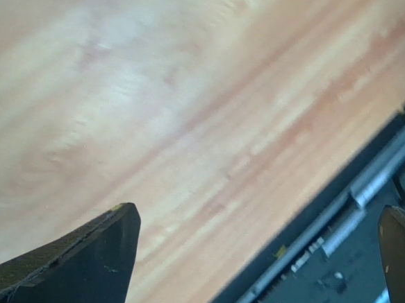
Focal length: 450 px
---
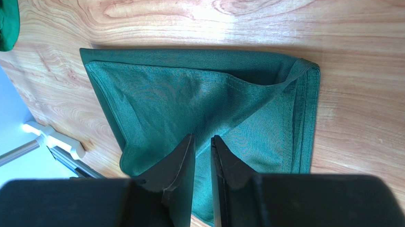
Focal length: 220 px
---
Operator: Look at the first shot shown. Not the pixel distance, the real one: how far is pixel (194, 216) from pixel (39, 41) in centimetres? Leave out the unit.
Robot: 15.7
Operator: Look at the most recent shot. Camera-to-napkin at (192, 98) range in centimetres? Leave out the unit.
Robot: 19.3
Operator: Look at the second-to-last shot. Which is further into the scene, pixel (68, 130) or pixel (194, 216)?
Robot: pixel (194, 216)
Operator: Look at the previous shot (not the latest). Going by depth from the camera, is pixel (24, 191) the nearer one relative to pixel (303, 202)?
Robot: yes
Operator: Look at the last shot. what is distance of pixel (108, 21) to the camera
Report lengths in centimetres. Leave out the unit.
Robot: 21.6
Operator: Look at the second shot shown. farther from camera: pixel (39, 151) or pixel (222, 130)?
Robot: pixel (39, 151)
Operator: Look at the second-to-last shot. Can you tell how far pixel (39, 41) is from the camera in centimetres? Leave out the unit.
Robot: 27.0
